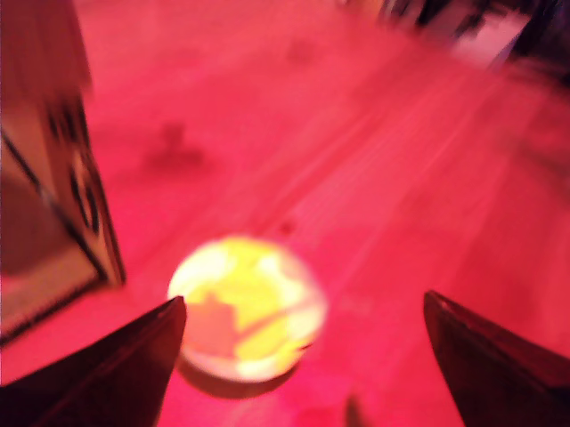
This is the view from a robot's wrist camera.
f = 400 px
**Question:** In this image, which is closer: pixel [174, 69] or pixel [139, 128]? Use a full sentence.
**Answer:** Between pixel [174, 69] and pixel [139, 128], the one that comes first in depth is pixel [139, 128].

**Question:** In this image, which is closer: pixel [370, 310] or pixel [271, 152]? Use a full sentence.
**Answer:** Between pixel [370, 310] and pixel [271, 152], the one that comes first in depth is pixel [370, 310].

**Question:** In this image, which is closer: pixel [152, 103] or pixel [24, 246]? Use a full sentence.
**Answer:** Between pixel [152, 103] and pixel [24, 246], the one that comes first in depth is pixel [24, 246].

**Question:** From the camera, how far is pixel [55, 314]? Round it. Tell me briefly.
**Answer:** The photo places pixel [55, 314] at a depth of 18 cm.

